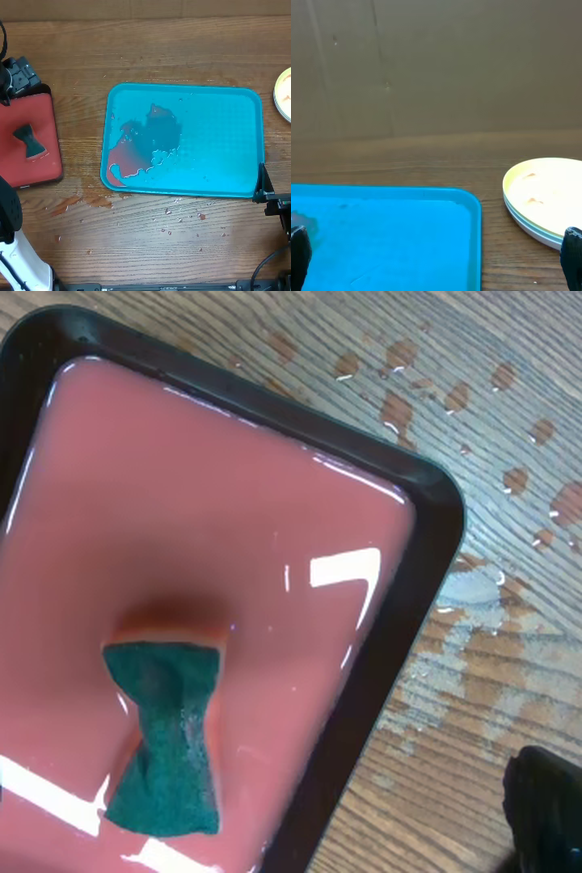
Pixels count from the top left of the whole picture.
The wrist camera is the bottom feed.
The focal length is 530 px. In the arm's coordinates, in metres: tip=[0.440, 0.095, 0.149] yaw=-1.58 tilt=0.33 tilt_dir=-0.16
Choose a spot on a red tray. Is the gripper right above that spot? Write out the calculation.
Red tray: at (220, 501)
Going straight down, the gripper lands at: (235, 615)
Error right in the image: about -0.006 m
Error up in the image: about 0.052 m
Image right, in the arm's axes = (cos(yaw), sin(yaw)) = (cos(-1.58), sin(-1.58)) = (-0.009, -1.000)
Image up, in the arm's axes = (-sin(yaw), cos(yaw)) = (1.000, -0.009)
Move = error right * image right + error up * image up = -0.006 * (-0.009, -1.000) + 0.052 * (1.000, -0.009) = (0.052, 0.006) m
Goal = tip + move = (0.440, 0.095) + (0.052, 0.006) = (0.492, 0.101) m
Length of the move = sqrt(0.052^2 + 0.006^2) = 0.052 m
Lined up (within 0.02 m)? 0.052 >= 0.02, so no
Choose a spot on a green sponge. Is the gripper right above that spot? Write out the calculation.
Green sponge: at (167, 736)
Going straight down, the gripper lands at: (235, 615)
Error right in the image: about -0.029 m
Error up in the image: about -0.047 m
Image right, in the arm's axes = (cos(yaw), sin(yaw)) = (cos(-1.58), sin(-1.58)) = (-0.009, -1.000)
Image up, in the arm's axes = (-sin(yaw), cos(yaw)) = (1.000, -0.009)
Move = error right * image right + error up * image up = -0.029 * (-0.009, -1.000) + (-0.047) * (1.000, -0.009) = (-0.047, 0.029) m
Goal = tip + move = (0.440, 0.095) + (-0.047, 0.029) = (0.393, 0.124) m
Length of the move = sqrt((-0.047)^2 + 0.029^2) = 0.055 m
Lined up (within 0.02 m)? 0.055 >= 0.02, so no
